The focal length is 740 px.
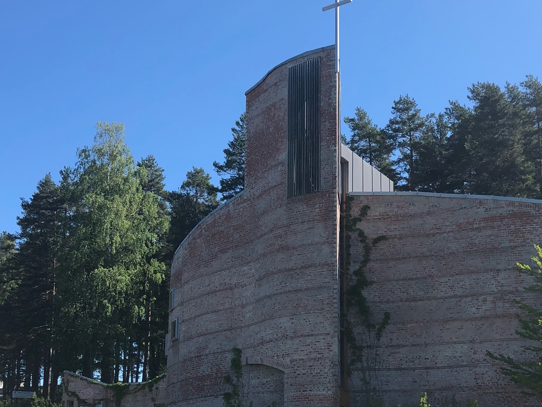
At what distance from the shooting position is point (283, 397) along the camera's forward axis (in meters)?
25.1

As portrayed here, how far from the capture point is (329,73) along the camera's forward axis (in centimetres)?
2638

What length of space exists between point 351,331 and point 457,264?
4164mm

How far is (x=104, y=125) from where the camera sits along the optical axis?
50.6 metres

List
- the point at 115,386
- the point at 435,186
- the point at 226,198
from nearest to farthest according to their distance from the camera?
1. the point at 115,386
2. the point at 435,186
3. the point at 226,198

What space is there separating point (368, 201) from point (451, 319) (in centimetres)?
520

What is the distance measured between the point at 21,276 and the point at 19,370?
18.0 metres

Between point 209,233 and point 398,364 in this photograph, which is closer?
point 398,364

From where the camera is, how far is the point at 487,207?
79.5 ft

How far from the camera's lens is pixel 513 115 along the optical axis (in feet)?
156

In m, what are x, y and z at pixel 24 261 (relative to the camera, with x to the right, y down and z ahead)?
(-19.75, 4.70, 60.28)

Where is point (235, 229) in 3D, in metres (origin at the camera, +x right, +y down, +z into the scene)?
(-1.40, 1.03, 29.59)

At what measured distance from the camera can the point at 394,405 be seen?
2355cm

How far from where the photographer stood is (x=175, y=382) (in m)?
32.0

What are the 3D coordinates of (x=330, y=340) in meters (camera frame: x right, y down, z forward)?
(1.91, 4.41, 23.67)

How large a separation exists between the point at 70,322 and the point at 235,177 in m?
18.7

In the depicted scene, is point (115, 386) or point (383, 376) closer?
point (383, 376)

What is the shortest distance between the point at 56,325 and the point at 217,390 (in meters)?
26.0

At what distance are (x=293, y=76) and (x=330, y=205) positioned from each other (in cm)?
546

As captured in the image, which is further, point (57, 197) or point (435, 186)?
point (57, 197)

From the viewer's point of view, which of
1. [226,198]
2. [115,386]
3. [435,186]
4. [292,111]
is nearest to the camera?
[292,111]

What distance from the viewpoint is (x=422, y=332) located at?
78.8ft

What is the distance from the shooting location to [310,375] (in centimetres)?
2370
